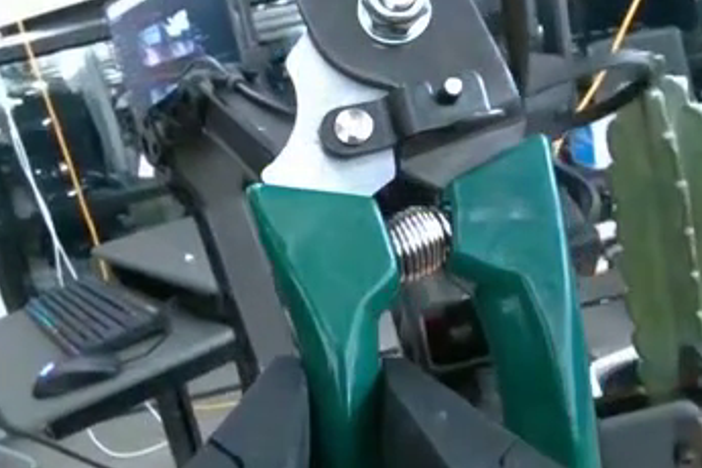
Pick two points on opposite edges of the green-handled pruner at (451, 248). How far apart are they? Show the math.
Actual size ≈ 4.4 cm
Edge pixels: (275, 278), (562, 230)
Apparent size = √((562 - 275)² + (278 - 230)²) = 291 px
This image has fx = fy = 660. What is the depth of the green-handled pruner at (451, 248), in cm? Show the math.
Distance from the camera = focal length · actual size / apparent size = 660 · 4.4 / 291 = 10.0 cm
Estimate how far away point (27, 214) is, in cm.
349.6
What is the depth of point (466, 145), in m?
0.106
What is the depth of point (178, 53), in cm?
120.2
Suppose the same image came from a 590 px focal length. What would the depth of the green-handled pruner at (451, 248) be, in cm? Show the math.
Distance from the camera = focal length · actual size / apparent size = 590 · 4.4 / 291 = 8.9 cm
